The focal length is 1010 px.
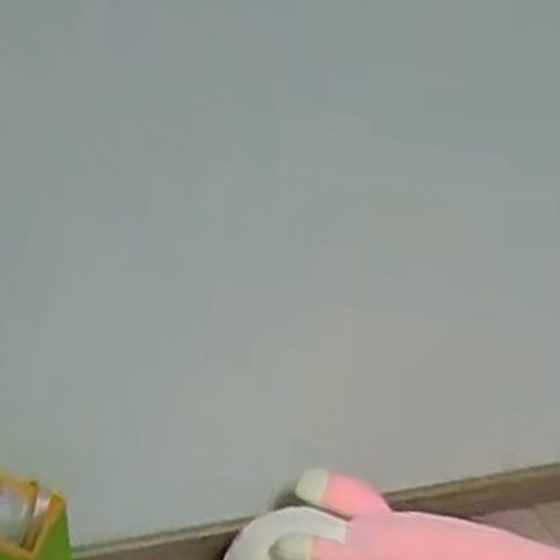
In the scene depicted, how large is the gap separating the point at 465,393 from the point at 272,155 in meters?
0.709

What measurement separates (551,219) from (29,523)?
0.842m

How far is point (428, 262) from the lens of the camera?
155.7cm

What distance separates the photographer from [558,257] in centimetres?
157.4

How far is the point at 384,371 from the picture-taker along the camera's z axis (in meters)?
1.884

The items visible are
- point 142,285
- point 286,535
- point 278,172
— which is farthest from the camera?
point 142,285

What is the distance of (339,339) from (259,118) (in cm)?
63.1

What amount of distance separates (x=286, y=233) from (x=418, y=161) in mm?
353

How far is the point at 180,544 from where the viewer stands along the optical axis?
135.5 cm

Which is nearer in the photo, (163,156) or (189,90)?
(189,90)

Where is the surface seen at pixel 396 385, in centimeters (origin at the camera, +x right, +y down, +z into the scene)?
(21.9, 19.8, 191.0)

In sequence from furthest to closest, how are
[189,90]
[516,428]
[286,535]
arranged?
[516,428]
[189,90]
[286,535]

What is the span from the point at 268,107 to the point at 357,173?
16.4 cm

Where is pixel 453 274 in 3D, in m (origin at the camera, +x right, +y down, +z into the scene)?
(0.271, -0.008, 1.601)

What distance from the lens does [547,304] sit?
1708 mm

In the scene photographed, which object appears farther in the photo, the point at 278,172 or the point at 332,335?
the point at 332,335

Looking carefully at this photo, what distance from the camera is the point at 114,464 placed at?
205.0 centimetres

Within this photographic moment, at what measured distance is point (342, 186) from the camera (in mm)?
1424

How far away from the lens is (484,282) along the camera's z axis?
161.6 centimetres

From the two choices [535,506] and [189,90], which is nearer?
[189,90]

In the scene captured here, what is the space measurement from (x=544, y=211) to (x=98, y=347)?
852mm

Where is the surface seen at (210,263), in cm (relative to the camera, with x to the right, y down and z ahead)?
(-12.0, -2.8, 173.8)

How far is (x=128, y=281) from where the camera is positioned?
178.7cm
